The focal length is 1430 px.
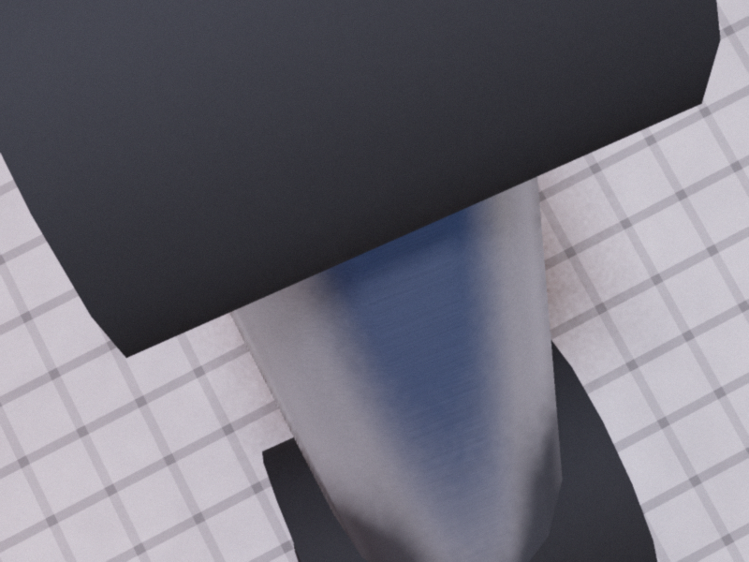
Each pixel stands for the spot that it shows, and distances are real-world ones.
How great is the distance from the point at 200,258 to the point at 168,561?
404 millimetres

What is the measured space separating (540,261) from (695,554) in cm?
32.4

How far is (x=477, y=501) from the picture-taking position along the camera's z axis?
34.2cm

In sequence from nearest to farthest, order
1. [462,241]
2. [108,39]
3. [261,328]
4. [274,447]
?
1. [108,39]
2. [462,241]
3. [261,328]
4. [274,447]

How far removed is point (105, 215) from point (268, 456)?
260 millimetres

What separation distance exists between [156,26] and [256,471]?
42.0cm

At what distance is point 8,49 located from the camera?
172 millimetres

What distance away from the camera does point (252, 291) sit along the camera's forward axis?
0.681 ft

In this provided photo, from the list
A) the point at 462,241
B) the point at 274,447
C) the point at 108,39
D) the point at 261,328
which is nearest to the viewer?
the point at 108,39

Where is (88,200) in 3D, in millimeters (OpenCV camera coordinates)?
(-36, -10, 180)

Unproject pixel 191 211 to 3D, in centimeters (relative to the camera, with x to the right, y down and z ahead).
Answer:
(-2.4, -0.9, 18.6)

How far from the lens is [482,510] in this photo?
349 millimetres

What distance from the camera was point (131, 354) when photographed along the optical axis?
0.687ft

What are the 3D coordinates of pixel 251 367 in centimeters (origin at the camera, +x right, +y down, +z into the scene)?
(-5.0, 3.5, 58.6)

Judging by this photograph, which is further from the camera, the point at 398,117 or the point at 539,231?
the point at 539,231

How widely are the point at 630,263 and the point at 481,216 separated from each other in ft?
1.198

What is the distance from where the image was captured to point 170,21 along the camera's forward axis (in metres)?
0.175

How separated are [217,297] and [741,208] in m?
0.432

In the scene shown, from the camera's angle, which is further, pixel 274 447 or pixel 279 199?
pixel 274 447

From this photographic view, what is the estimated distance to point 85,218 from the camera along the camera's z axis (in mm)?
181

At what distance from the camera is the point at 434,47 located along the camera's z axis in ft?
0.600

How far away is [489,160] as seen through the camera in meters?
0.202
